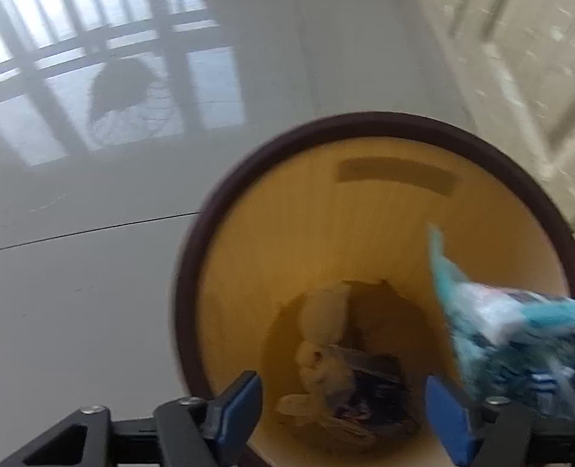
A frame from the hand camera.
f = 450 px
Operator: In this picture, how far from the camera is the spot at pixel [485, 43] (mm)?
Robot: The depth is 494 millimetres.
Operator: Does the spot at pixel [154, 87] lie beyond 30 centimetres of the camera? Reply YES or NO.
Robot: YES
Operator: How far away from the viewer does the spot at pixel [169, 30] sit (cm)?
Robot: Close to 71.4 centimetres.
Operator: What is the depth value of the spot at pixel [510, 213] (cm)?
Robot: About 28.1 centimetres from the camera.
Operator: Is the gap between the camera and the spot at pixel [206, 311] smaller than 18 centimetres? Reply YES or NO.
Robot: NO
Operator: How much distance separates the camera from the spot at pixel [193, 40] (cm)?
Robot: Its depth is about 69.8 centimetres.
